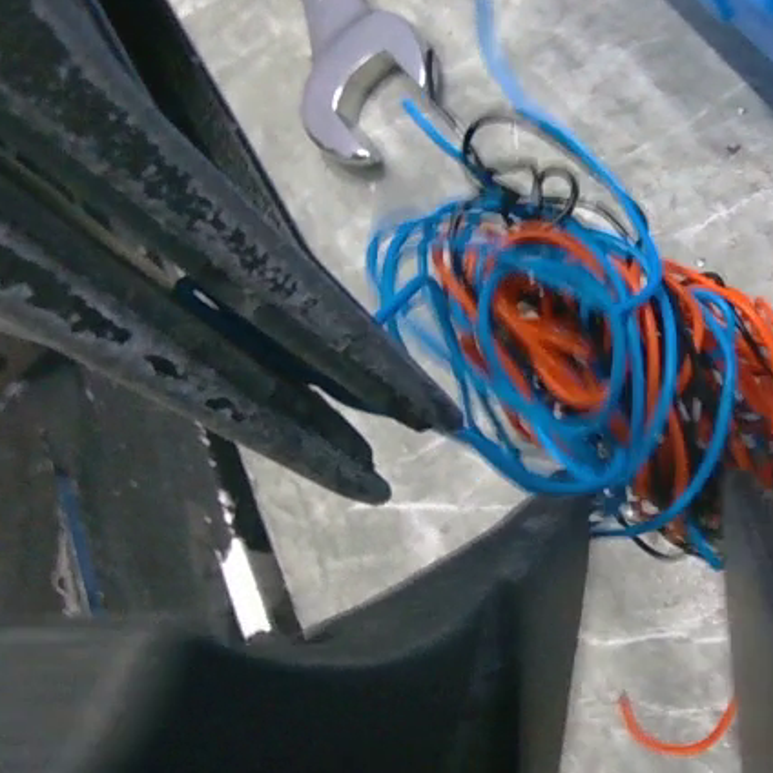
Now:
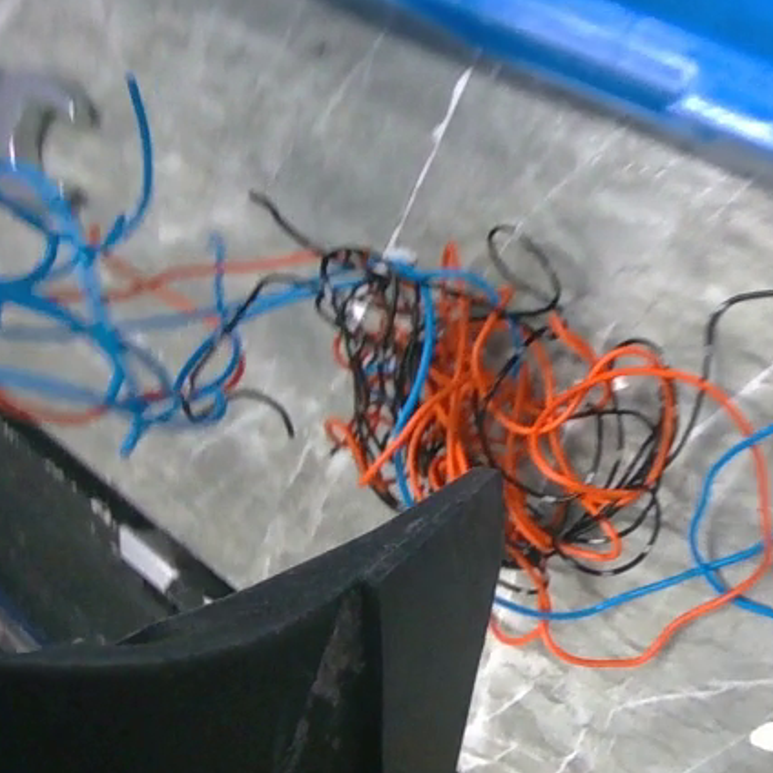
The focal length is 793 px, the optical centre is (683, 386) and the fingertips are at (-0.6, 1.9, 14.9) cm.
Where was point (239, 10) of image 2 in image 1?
[656, 62]
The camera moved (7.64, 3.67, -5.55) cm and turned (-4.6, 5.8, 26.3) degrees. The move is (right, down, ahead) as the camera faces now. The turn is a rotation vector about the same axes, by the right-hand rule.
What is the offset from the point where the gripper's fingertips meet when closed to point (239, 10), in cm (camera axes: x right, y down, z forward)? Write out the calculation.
In image 1: (656, 62)
Lens distortion: small
Without the rotation = (656, 62) rotated by (4.6, -5.8, -26.3) degrees = (411, 48)
Disparity in x = 411 - 239 = 172 px
Pixels from centre = 411 - 683 = -272 px
Depth = (focal length * move right - pixels from centre * move ahead) / disparity = (793 * 7.64 - (-272) * (-5.55)) / 172 = (6058.52 - 1509.6) / 172 = 4548.92 / 172 = 26.4 cm
Right of the camera ~ -14.9 cm
Down from the camera ~ -12.7 cm
From the fingertips = (right, down, depth) - fingertips = (-14.9, -12.7, 26.4) - (-0.6, 1.9, 14.9) = (-14.3, -14.6, 11.5) cm
Between the fingers? no
